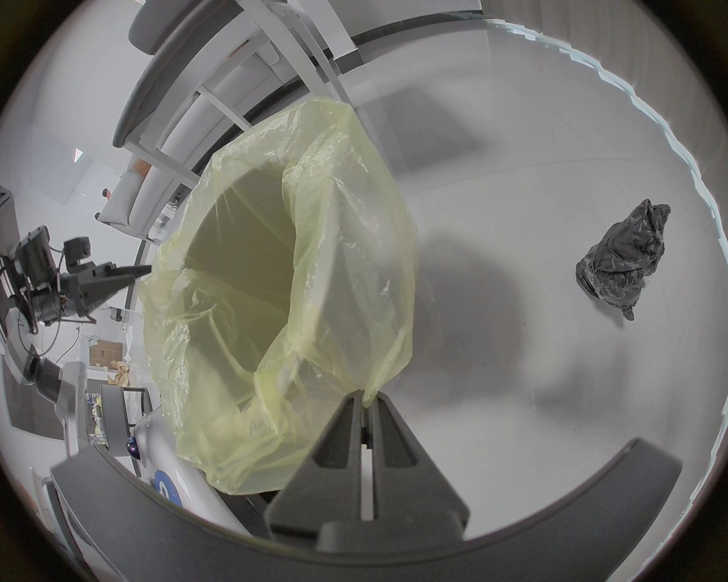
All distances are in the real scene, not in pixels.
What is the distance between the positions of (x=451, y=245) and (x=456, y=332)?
13.8cm

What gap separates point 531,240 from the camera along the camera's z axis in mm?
243

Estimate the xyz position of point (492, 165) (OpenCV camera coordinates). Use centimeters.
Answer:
(24.5, -24.0, 29.2)

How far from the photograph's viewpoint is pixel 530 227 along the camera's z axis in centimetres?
24.6

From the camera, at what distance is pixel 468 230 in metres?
0.29

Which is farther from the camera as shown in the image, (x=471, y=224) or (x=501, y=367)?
(x=471, y=224)

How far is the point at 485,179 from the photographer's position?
0.962ft

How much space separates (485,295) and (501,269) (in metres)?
0.05

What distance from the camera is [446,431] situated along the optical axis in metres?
0.23

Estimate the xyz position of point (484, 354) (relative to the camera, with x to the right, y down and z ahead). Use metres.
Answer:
(0.168, 0.087, 0.241)

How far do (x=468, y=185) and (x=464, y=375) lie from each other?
320 millimetres

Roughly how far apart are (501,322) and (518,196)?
0.22 meters

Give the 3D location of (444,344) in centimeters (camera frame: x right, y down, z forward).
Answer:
(11.6, 7.6, 26.8)

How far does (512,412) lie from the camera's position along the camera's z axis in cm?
20.4

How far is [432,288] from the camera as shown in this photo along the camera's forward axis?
0.29 meters

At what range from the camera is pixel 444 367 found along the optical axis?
260mm

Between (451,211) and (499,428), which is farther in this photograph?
(451,211)

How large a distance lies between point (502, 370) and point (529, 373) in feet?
0.13

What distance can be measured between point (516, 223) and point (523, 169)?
129 mm

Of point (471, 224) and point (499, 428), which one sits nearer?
point (499, 428)

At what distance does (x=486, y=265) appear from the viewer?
0.27m
